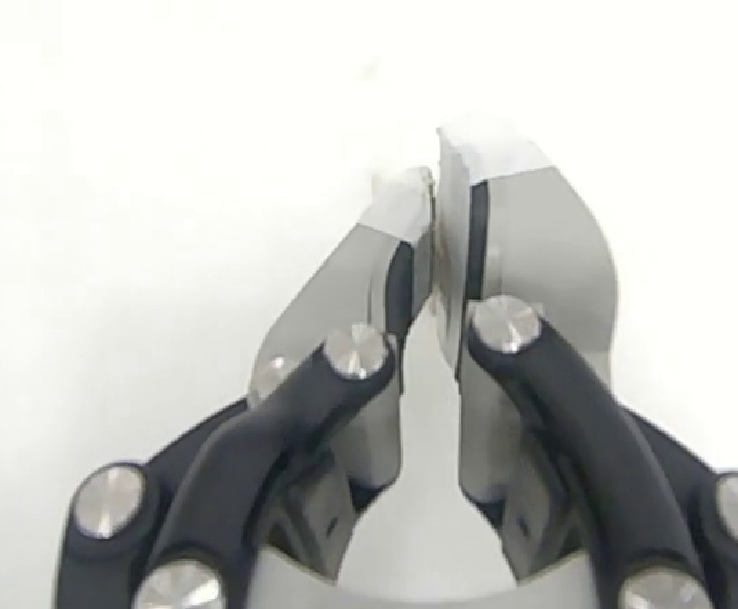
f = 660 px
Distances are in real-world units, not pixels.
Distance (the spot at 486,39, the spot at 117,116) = 3.7 inches.
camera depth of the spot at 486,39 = 6.3 inches.
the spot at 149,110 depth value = 6.2 inches.
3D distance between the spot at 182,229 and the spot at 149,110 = 1.2 inches.
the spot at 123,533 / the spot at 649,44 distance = 6.4 inches.
